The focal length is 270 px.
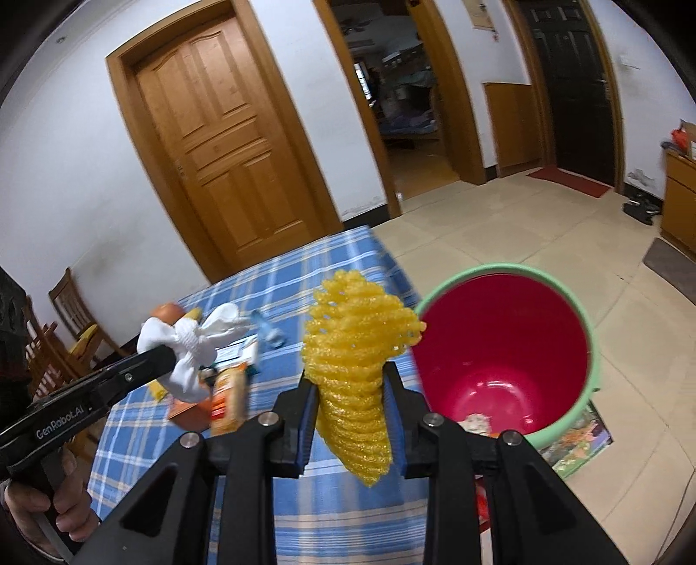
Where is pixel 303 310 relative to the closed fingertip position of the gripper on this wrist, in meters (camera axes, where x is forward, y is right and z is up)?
(0.236, -0.064, 0.026)

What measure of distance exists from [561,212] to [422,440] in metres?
1.926

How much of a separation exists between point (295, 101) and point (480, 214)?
1356 millimetres

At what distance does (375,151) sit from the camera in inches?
60.38

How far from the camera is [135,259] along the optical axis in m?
1.347

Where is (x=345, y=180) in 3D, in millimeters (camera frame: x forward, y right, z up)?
(1591, -21, 785)

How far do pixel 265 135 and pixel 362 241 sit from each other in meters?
1.518

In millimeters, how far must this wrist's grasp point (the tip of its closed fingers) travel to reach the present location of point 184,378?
115

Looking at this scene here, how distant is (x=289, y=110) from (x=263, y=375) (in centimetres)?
155.3

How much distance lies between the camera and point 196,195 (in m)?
1.522

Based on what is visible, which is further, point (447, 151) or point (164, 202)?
point (447, 151)

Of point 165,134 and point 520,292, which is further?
point 165,134

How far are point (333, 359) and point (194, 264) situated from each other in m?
1.773

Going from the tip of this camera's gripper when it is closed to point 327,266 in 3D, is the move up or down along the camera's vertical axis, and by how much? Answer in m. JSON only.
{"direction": "up", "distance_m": 0.095}

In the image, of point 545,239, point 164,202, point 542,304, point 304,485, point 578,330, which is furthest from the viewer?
point 164,202

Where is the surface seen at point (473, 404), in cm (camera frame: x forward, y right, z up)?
(42.7, 22.9, -18.8)

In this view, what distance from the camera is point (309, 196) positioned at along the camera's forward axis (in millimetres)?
1765

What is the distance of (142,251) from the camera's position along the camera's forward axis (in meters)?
1.345

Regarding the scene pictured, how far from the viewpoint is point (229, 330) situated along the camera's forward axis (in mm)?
179

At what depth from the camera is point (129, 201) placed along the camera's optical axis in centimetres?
115.0

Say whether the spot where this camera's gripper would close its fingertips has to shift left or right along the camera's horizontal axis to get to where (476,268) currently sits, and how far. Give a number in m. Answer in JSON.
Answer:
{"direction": "right", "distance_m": 0.172}

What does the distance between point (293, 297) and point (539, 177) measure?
2496 millimetres

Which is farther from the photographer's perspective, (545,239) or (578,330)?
(545,239)

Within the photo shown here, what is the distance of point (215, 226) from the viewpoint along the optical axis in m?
1.683

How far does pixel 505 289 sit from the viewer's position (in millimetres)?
325

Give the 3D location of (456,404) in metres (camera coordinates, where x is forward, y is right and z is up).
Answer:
(0.435, 0.197, -0.187)

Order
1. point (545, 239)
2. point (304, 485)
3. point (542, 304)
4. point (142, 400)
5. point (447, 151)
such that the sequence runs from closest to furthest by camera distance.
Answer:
1. point (304, 485)
2. point (542, 304)
3. point (142, 400)
4. point (545, 239)
5. point (447, 151)
